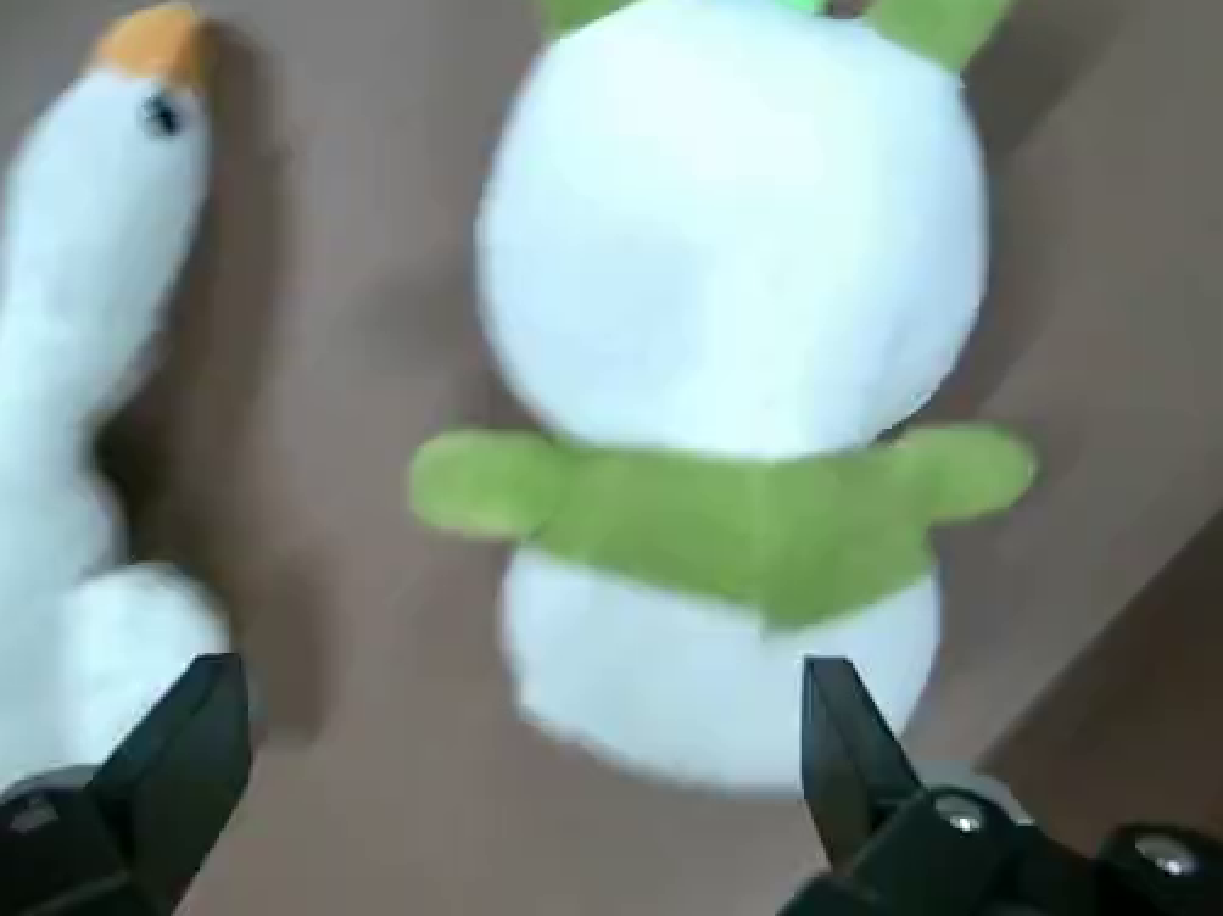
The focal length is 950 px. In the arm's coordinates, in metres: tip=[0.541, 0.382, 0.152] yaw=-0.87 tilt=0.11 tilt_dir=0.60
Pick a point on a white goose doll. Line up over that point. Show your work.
White goose doll: pixel (10, 429)
Going straight down, the gripper lands at: (546, 554)
Error right in the image ≈ -0.138 m
Error up in the image ≈ 0.030 m
Image right, in the arm's axes = (cos(yaw), sin(yaw)) = (cos(-0.87), sin(-0.87)) = (0.645, -0.764)
Image up, in the arm's axes = (-sin(yaw), cos(yaw)) = (0.764, 0.645)
Move = error right × image right + error up × image up = -0.138 × (0.645, -0.764) + 0.030 × (0.764, 0.645) = (-0.066, 0.125) m
Target = tip + move = (0.541, 0.382) + (-0.066, 0.125) = (0.475, 0.507) m
Distance to move = √((-0.066)² + 0.125²) = 0.141 m
Lined up before moving (within 0.02 m)? 0.141 ≥ 0.02, so no
